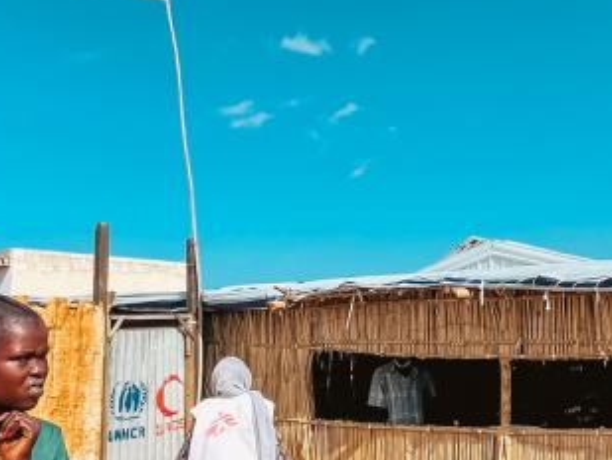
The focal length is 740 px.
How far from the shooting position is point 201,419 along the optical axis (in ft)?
16.1

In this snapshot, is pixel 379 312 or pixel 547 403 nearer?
pixel 379 312

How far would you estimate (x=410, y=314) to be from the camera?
7188mm

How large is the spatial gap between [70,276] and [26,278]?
4.63 ft

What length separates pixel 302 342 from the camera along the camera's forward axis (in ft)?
25.4

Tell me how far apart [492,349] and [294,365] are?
6.68ft

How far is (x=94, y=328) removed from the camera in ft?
21.2

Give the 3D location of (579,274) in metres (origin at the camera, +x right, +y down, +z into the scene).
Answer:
(2.22, 0.36, 6.42)

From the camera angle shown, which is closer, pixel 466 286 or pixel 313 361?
pixel 466 286

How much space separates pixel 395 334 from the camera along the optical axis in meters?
7.24

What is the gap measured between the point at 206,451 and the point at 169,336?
287 cm

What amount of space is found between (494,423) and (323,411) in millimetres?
2069

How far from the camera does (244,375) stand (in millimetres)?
5141

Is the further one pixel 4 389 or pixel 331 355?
pixel 331 355

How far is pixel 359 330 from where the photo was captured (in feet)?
24.3

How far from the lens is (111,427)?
270 inches

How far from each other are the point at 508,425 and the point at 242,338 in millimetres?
2837

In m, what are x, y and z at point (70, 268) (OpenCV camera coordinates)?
(-5.89, 0.97, 18.05)

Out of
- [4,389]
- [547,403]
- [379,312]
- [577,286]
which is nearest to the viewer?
[4,389]

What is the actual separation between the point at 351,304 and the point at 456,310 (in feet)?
3.20

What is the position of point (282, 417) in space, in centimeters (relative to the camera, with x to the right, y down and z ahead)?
(-26, 196, 786)

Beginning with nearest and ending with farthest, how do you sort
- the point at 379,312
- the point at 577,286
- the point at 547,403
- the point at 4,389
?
1. the point at 4,389
2. the point at 577,286
3. the point at 379,312
4. the point at 547,403

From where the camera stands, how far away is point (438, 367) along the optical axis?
9.18 m
